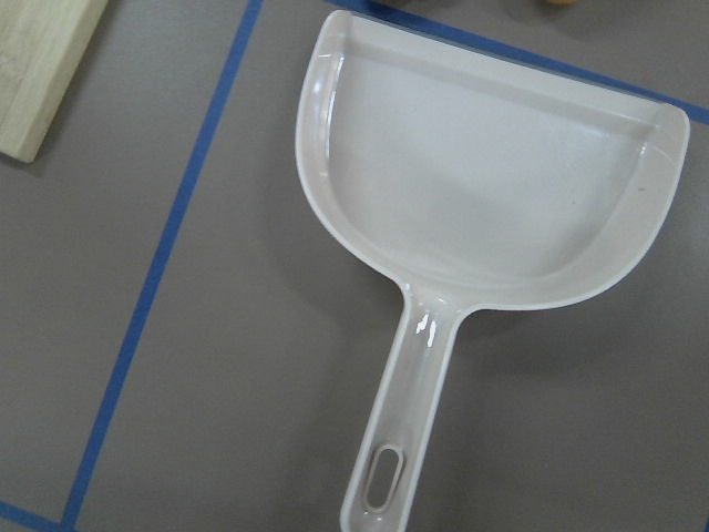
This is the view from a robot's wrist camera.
Prompt: depth from camera for point (640, 121)
Response: 33.9 cm

Prompt: At what distance from the camera does point (366, 216) appear?
Response: 34.3 cm

Prompt: From point (609, 79), how far is point (569, 254)?
Response: 12.0 cm

Prompt: I need to know: is point (235, 229) over 20 cm from the camera?
Response: yes

Prompt: Looking at this photo, what's the depth of point (569, 254)?
Response: 33.6 cm

Prompt: what is distance of point (53, 334) to the camera
Response: 35.1 cm

Prompt: Find the depth of point (339, 371).
Response: 34.0 cm

Prompt: Can you tell how far point (609, 79) is from the camera?
Response: 34.2 cm

